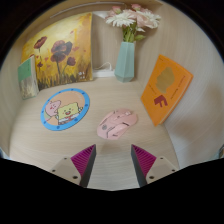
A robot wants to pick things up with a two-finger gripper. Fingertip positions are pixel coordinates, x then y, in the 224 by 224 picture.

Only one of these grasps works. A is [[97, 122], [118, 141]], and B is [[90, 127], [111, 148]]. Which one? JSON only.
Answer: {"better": "A", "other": "slips"}

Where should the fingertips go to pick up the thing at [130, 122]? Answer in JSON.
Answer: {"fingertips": [[99, 122], [128, 133]]}

